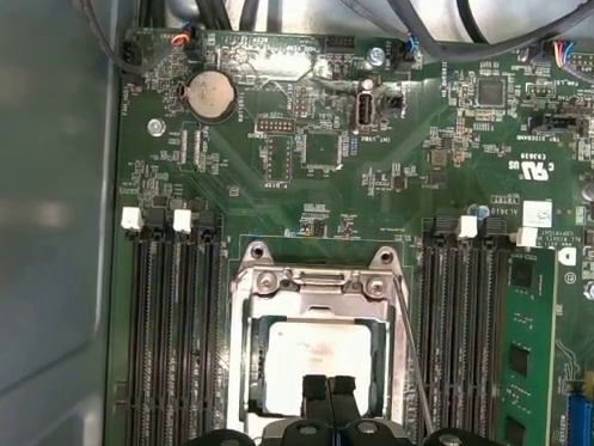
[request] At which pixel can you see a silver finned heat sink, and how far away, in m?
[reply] silver finned heat sink not found
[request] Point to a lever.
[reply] (414, 358)
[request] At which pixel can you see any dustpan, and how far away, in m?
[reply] not in view
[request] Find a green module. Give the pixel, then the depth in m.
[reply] (518, 358), 0.188 metres
